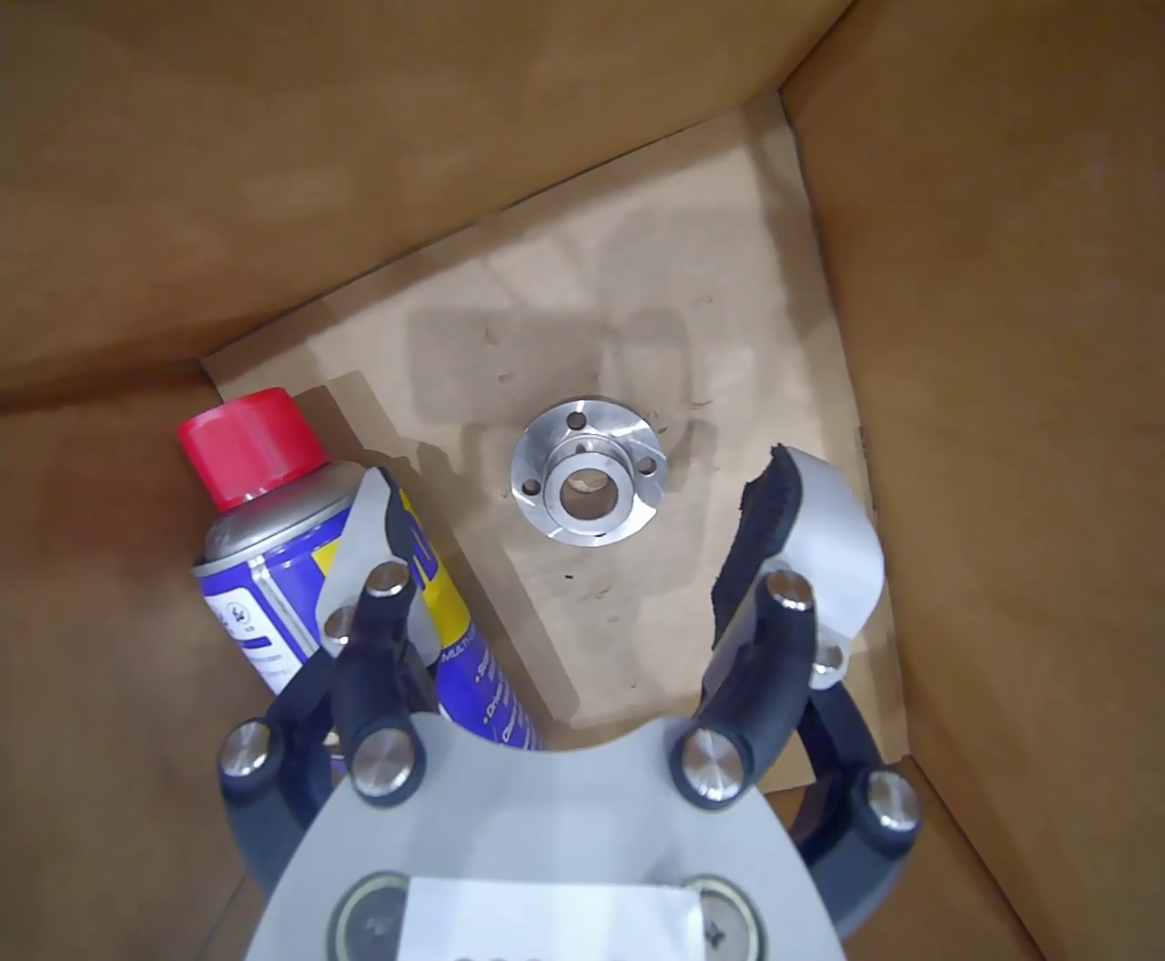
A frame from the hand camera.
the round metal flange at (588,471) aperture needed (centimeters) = 5.4
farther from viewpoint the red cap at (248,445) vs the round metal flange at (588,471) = round metal flange
